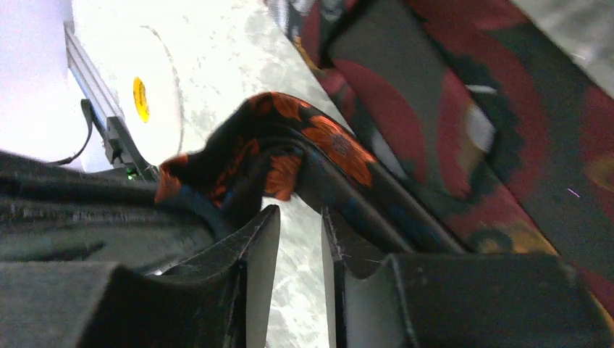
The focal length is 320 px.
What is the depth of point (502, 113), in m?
0.09
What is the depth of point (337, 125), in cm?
13.4
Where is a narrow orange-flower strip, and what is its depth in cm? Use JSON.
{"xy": [326, 134], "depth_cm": 13.7}
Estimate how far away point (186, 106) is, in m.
0.24
